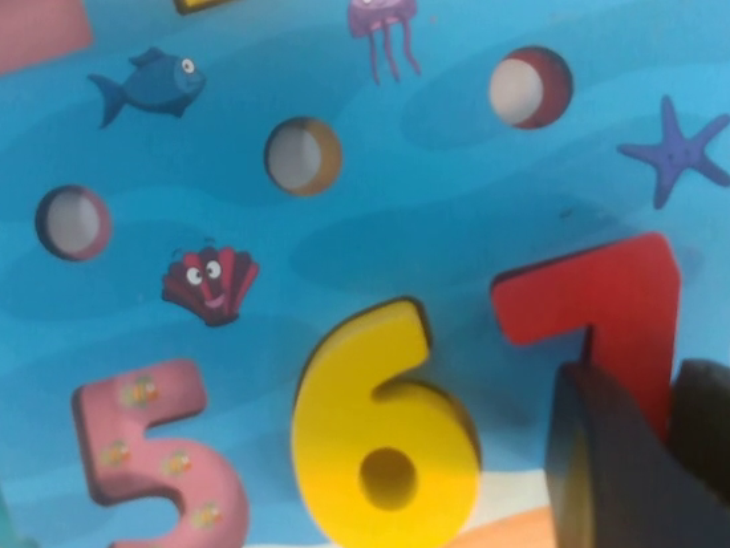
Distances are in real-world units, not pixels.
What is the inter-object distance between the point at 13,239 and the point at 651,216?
0.099 m

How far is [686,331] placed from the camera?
123mm

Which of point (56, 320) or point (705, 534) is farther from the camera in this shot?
point (56, 320)

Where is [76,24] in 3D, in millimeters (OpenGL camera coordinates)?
(-45, 39, -123)

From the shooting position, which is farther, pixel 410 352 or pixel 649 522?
pixel 410 352

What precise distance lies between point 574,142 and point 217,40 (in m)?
0.055

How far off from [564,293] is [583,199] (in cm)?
1.5

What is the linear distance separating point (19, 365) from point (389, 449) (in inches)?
2.48

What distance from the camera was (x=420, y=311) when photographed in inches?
4.84

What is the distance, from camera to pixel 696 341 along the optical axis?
4.88 inches

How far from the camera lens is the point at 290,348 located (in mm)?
126

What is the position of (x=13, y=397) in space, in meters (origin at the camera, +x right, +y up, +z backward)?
(-0.059, -0.021, -0.134)

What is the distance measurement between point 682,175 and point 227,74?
6.9cm

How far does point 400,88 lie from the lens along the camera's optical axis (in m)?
0.118

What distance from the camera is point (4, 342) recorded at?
13.2cm

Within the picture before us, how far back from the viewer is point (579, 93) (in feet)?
0.385

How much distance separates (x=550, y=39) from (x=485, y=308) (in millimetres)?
40

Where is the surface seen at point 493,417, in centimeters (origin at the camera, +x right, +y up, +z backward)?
(2.0, -2.2, -12.7)

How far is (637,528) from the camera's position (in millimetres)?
74

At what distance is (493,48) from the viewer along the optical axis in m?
0.117
